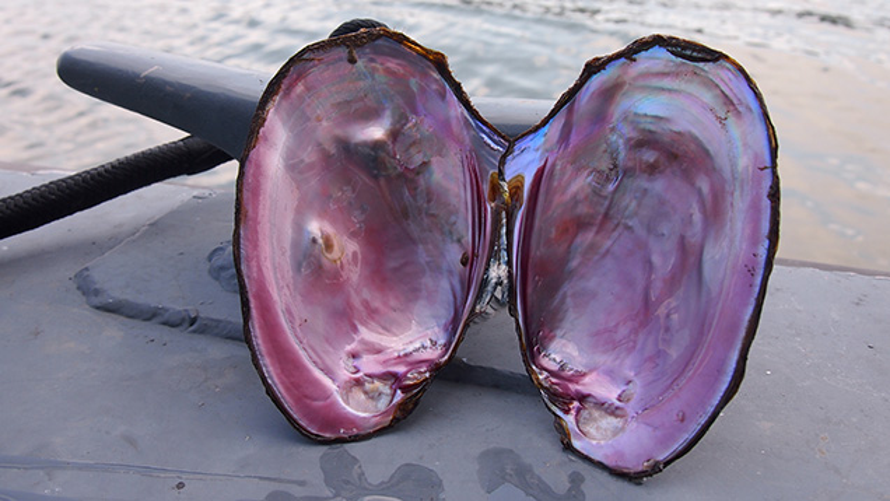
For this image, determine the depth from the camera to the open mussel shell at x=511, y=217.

37.8 centimetres from the camera.

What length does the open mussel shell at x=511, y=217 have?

It measures roughly 17.2 centimetres.

